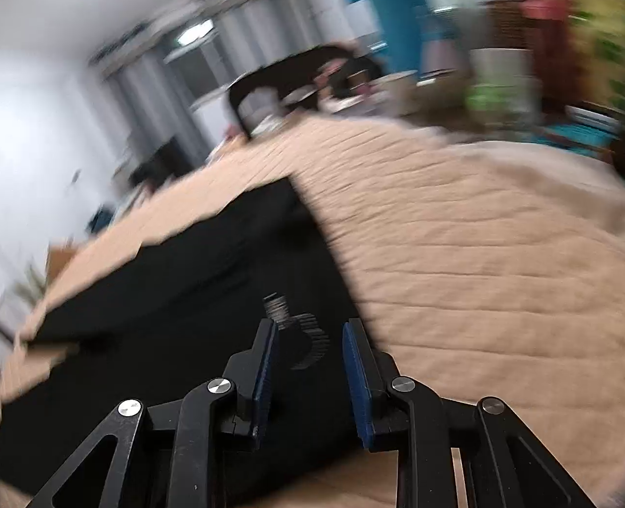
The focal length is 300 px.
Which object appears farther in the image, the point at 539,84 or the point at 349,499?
the point at 539,84

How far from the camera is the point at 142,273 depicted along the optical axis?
14.26 inches

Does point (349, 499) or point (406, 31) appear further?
point (406, 31)

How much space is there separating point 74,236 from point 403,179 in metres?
2.56

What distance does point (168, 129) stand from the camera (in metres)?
3.69

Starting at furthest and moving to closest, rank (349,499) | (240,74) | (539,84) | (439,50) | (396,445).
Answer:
(240,74) > (439,50) > (539,84) > (349,499) > (396,445)

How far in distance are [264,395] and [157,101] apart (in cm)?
454.5

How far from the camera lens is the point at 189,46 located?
3.18m

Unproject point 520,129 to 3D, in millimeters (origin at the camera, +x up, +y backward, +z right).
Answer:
(158, -293, 267)

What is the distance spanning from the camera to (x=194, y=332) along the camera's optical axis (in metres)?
0.23

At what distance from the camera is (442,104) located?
39.4 cm

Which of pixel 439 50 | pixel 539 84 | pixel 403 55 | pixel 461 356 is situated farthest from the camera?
pixel 403 55

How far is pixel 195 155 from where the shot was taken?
156.79 inches

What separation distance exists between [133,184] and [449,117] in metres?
3.74

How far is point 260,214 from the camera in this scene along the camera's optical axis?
1.102 feet

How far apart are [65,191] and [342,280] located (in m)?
2.82

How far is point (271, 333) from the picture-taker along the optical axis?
0.355 ft

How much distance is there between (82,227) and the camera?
6.740 feet

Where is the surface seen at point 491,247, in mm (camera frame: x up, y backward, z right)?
(5, -193, 132)

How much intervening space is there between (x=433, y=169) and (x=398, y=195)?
0.161 feet

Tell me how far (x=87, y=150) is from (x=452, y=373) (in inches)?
140.04

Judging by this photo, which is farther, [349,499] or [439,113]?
[439,113]

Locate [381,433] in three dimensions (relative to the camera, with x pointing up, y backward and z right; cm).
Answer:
(-4.6, -6.6, 1.8)
